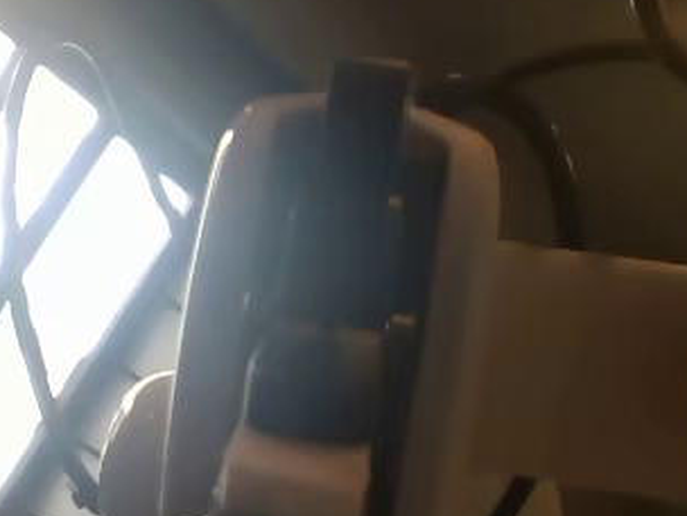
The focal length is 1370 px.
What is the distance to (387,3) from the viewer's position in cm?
227.7

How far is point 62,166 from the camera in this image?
3309 mm

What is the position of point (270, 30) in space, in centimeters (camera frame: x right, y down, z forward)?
(-13.4, -41.2, 252.1)

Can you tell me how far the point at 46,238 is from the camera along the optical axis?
3319 mm

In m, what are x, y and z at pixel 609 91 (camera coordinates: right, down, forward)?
(0.425, -0.266, 2.278)

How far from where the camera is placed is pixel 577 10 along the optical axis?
2.051 metres

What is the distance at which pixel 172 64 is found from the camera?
9.106ft

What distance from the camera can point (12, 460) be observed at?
3.295 meters

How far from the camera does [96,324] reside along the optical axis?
3.441 metres

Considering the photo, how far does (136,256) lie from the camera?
3496 millimetres

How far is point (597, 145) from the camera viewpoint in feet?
7.967
